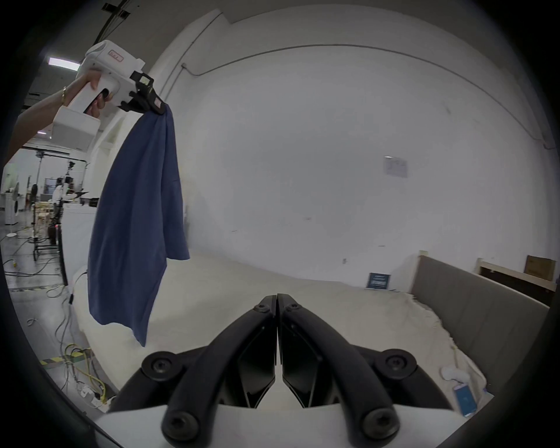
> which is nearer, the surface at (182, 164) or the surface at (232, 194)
surface at (232, 194)
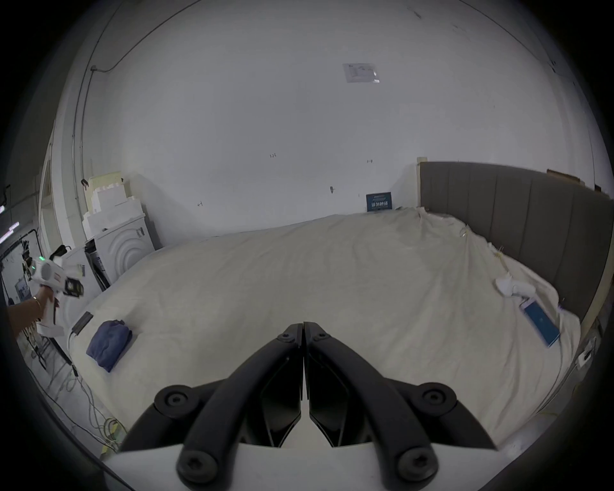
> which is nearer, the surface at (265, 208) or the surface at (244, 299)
surface at (244, 299)
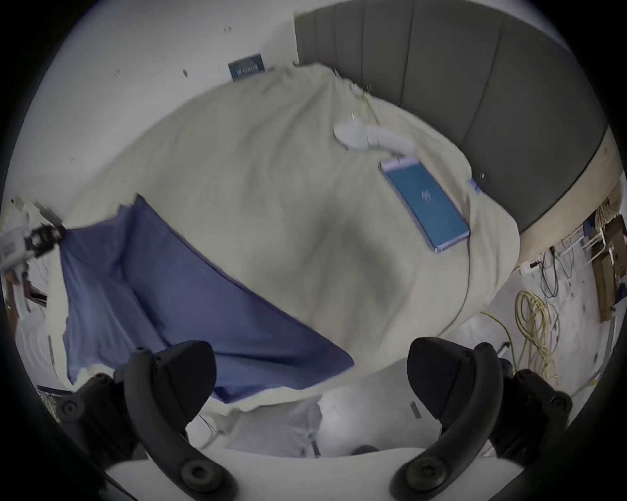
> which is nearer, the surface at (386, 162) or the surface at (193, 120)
surface at (386, 162)
